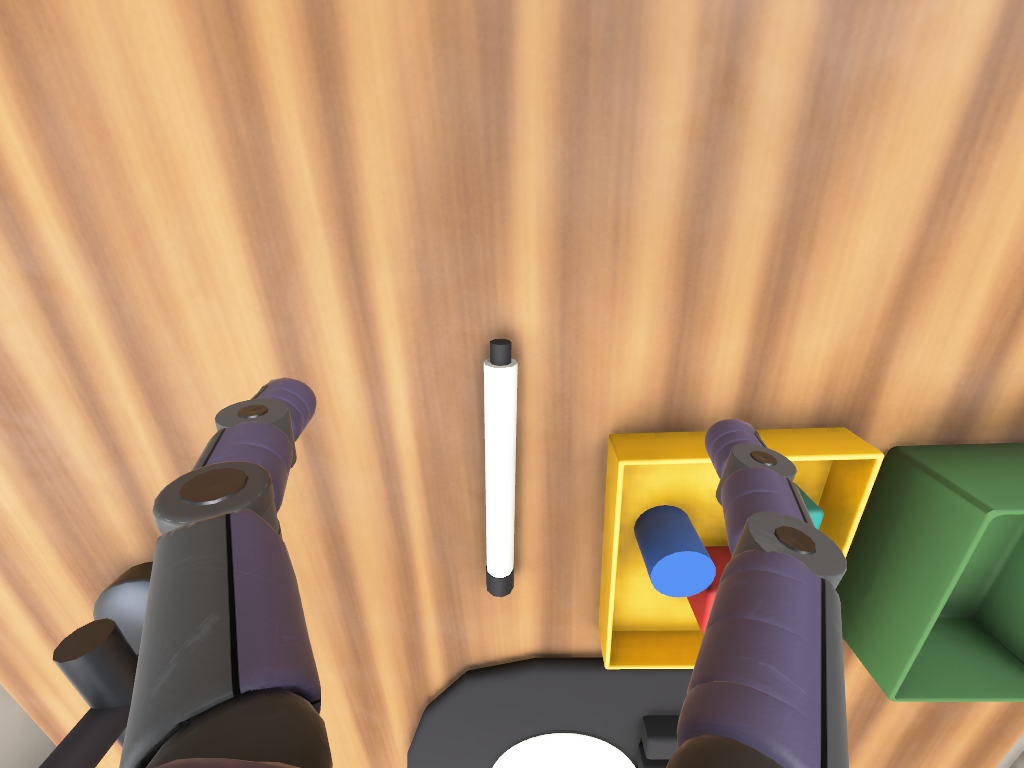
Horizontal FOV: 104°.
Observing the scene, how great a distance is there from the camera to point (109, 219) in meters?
0.174

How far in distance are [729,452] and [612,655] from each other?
7.92 inches

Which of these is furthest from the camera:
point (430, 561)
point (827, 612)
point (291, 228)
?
point (430, 561)

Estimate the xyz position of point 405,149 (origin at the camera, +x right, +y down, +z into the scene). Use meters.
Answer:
(-0.043, -0.094, 0.160)

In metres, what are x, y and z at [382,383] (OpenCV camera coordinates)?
(-0.066, 0.000, 0.202)

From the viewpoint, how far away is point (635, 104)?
15.2 cm

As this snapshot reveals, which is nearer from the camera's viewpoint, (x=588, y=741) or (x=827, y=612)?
(x=827, y=612)

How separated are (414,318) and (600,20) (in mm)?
134

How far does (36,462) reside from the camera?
22.8 centimetres

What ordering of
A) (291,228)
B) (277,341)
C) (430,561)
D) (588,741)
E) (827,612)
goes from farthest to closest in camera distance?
(588,741), (430,561), (277,341), (291,228), (827,612)

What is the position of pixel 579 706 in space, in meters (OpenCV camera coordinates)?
(0.048, 0.231, 0.286)

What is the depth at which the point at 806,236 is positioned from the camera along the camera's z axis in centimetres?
16.9

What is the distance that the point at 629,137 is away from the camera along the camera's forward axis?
0.514 ft

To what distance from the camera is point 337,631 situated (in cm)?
27.9

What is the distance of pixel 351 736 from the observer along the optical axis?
331mm

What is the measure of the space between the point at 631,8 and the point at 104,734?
414 millimetres

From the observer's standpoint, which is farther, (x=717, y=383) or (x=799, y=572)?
(x=717, y=383)

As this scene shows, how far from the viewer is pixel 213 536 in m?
0.067

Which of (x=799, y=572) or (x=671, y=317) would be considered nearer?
(x=799, y=572)

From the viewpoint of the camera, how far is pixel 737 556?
82 millimetres

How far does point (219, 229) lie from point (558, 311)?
154mm

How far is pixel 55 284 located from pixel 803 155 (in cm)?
33.2

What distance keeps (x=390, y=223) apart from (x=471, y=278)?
41mm
